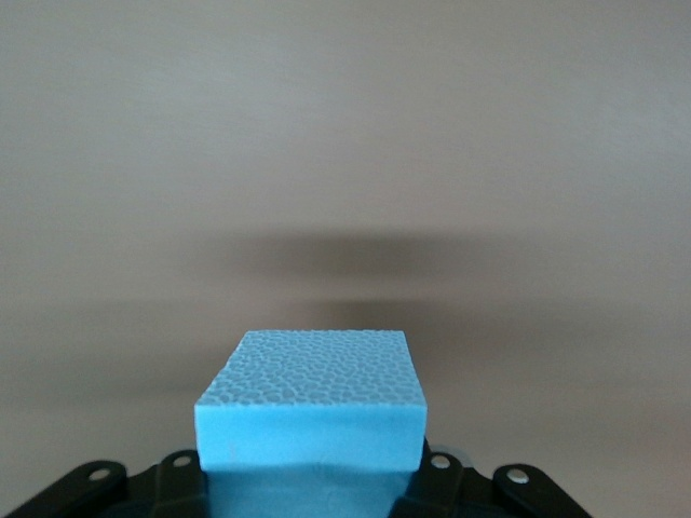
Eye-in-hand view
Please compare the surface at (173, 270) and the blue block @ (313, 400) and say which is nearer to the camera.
The blue block @ (313, 400).
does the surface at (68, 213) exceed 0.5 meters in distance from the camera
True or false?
False.
